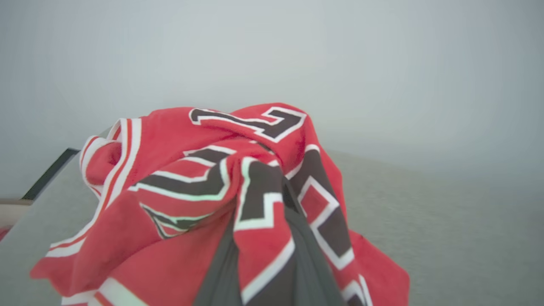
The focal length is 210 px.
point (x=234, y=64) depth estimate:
14.7 inches
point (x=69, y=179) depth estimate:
9.9 inches
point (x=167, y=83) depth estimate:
17.0 inches
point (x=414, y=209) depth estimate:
11.1 inches
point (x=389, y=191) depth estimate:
11.7 inches
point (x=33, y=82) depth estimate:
19.3 inches
